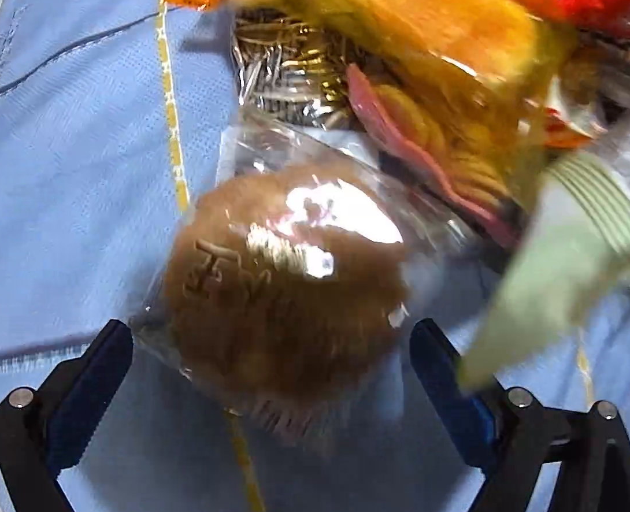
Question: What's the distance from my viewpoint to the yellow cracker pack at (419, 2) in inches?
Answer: About 2.8 inches.

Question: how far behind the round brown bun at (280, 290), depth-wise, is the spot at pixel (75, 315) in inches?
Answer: About 1.0 inches.

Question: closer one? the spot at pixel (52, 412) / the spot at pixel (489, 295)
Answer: The spot at pixel (52, 412).

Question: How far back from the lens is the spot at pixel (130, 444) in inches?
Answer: About 4.6 inches.

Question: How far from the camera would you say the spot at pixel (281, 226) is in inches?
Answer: About 3.9 inches.

